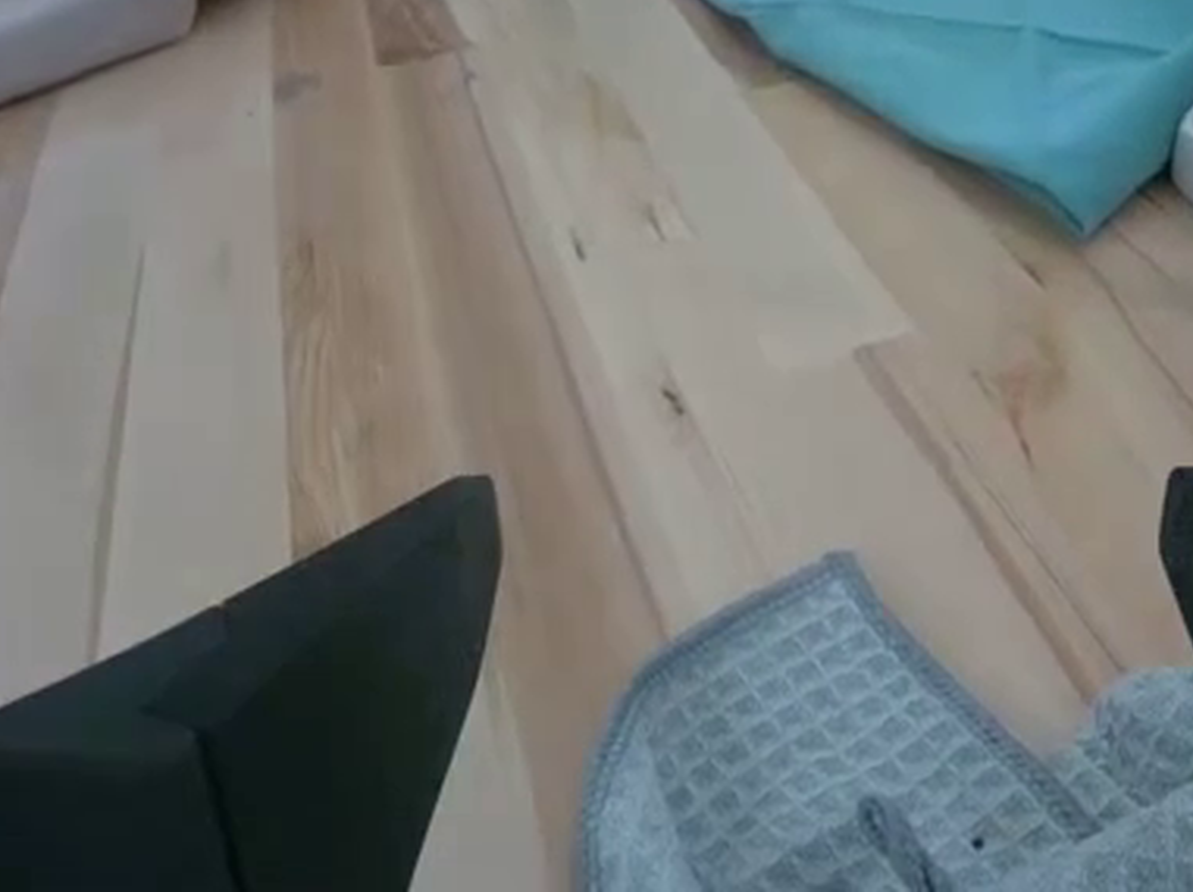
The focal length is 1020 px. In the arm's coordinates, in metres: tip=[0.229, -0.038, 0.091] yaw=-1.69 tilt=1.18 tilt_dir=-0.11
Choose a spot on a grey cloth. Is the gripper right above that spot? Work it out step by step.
Grey cloth: pixel (806, 765)
Where the gripper would land: (806, 846)
Gap right in the picture ≈ 0.001 m
Gap up in the picture ≈ 0.016 m
Picture right, in the arm's axes = (cos(yaw), sin(yaw)) = (cos(-1.69), sin(-1.69)) = (-0.119, -0.993)
Picture up, in the arm's axes = (-sin(yaw), cos(yaw)) = (0.993, -0.119)
Move = gap right × picture right + gap up × picture up = 0.001 × (-0.119, -0.993) + 0.016 × (0.993, -0.119) = (0.016, -0.003) m
Target = tip + move = (0.229, -0.038) + (0.016, -0.003) = (0.245, -0.041) m
Distance to move = √(0.016² + (-0.003)²) = 0.016 m
Lined up (within 0.02 m)? 0.016 < 0.02, so yes
